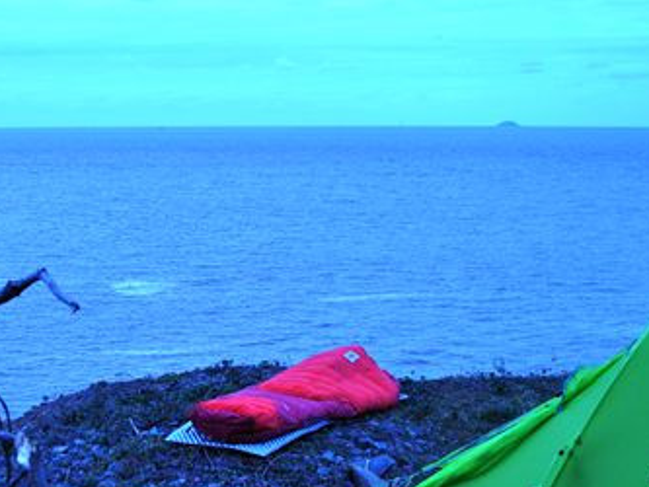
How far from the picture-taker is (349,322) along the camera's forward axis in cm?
2965

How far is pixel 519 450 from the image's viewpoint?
882 cm

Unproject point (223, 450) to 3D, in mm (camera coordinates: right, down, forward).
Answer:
(-1054, 2171, 11865)

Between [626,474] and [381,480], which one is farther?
[381,480]

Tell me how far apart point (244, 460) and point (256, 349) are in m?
13.7

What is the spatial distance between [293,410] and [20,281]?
9131 mm

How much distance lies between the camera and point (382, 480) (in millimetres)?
11418

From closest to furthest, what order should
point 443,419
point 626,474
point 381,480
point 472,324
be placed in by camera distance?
point 626,474, point 381,480, point 443,419, point 472,324

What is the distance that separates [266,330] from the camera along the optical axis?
28.3 meters

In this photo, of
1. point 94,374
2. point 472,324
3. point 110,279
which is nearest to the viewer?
point 94,374

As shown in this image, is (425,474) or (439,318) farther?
(439,318)

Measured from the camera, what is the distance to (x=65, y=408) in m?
14.5

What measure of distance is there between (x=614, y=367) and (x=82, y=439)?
21.0 ft

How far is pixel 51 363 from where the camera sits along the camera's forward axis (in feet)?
78.5

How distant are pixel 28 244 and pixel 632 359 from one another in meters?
46.6

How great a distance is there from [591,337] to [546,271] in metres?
14.8

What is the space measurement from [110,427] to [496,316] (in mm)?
19578

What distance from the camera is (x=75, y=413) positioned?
13.8 meters

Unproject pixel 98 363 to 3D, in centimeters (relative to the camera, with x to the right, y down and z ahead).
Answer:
(-474, 253, 2364)

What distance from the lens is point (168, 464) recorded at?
37.9ft

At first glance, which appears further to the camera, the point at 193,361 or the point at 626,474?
the point at 193,361

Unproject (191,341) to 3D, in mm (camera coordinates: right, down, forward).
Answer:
(-3052, 2276, 26225)

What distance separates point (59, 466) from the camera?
1183cm
